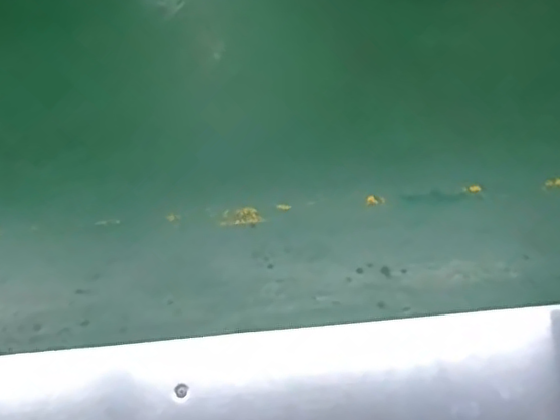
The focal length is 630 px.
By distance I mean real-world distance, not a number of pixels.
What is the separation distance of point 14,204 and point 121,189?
13.2 centimetres

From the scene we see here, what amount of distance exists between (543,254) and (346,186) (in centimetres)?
24.1

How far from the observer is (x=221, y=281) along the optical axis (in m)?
0.724

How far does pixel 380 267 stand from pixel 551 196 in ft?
0.757

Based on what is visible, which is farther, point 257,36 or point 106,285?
point 257,36

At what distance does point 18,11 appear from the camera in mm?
921

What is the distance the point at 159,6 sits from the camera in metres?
0.903

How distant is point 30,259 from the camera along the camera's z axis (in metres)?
0.731

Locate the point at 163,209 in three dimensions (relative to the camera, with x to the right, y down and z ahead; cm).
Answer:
(-14.4, 0.0, 76.8)

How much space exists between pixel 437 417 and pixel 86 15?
70.5cm

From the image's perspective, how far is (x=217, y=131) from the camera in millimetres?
824

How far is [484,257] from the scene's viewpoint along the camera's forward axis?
0.729 metres

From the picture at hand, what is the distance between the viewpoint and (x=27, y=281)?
0.716 metres

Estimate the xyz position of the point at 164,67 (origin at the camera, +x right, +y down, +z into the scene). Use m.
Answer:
(-0.157, -0.191, 0.856)

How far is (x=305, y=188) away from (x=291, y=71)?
0.184 meters

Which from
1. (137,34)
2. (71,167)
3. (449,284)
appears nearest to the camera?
(449,284)

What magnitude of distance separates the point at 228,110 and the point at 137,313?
0.979ft

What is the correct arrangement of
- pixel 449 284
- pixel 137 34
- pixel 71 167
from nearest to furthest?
pixel 449 284 → pixel 71 167 → pixel 137 34

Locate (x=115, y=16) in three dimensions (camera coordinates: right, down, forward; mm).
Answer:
(-233, -271, 893)

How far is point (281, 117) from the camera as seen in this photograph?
0.837 metres

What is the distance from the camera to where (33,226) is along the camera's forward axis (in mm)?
751

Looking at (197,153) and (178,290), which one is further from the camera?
(197,153)

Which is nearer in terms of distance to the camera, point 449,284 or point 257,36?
point 449,284
